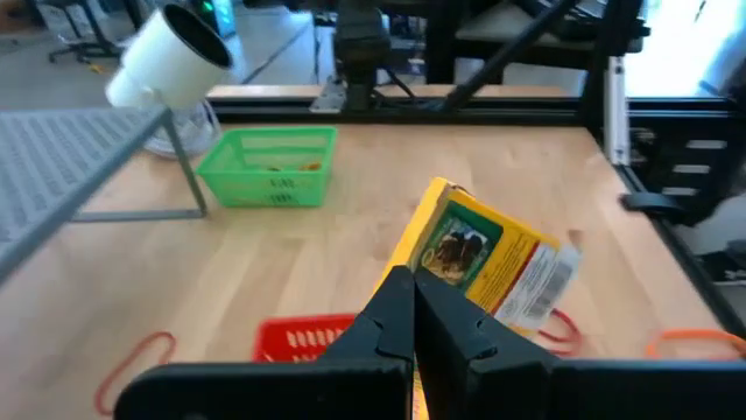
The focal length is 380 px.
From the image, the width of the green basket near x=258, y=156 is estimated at 0.16 metres.
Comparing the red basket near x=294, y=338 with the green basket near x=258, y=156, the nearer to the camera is the red basket.
